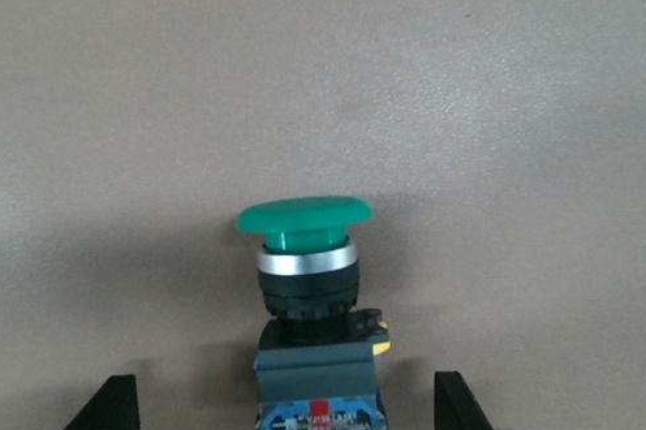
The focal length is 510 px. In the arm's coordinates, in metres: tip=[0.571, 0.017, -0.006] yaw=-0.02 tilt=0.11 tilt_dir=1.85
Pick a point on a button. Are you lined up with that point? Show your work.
Button: pixel (305, 314)
Where the gripper would land: (286, 382)
Gap right in the picture ~ 0.008 m
Gap up in the picture ~ 0.028 m
Picture right, in the arm's axes = (cos(yaw), sin(yaw)) = (cos(-0.02), sin(-0.02)) = (1.000, -0.020)
Picture up, in the arm's axes = (-sin(yaw), cos(yaw)) = (0.020, 1.000)
Move = gap right * picture right + gap up * picture up = 0.008 * (1.000, -0.020) + 0.028 * (0.020, 1.000) = (0.009, 0.028) m
Goal = tip + move = (0.571, 0.017) + (0.009, 0.028) = (0.580, 0.045) m
Distance to move = sqrt(0.009**2 + 0.028**2) = 0.029 m
Lined up (within 0.02 m)? 0.029 >= 0.02, so no
